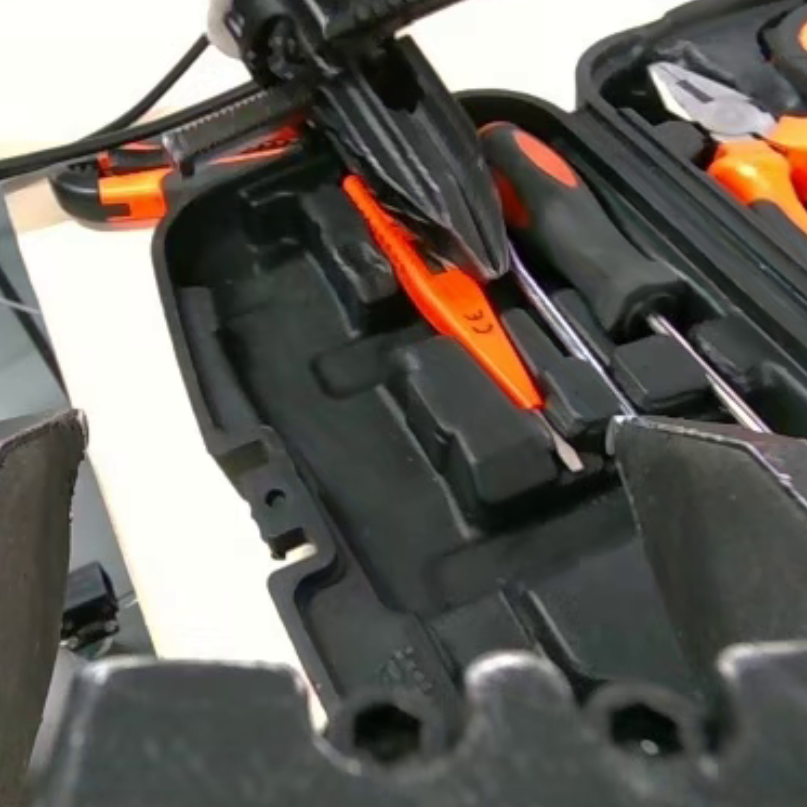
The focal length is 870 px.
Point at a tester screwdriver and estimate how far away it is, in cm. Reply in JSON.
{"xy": [554, 217], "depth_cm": 24.5}
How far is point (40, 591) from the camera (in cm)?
8.3
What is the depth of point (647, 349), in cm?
21.6
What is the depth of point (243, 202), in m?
0.274
